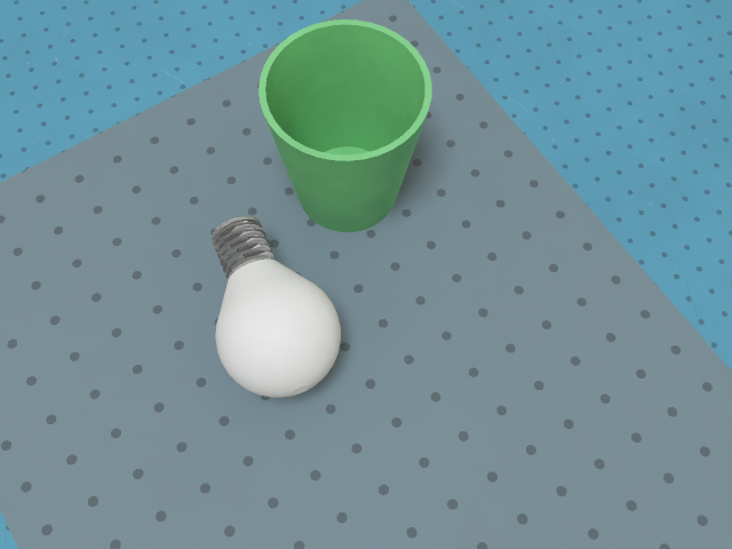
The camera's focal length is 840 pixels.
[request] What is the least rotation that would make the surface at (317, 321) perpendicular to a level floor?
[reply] 48°
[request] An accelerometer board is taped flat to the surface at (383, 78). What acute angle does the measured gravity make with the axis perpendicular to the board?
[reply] 82°
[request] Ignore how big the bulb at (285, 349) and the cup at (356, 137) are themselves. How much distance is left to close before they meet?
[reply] 25 millimeters
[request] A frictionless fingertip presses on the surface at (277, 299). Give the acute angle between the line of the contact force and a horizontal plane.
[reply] 77°
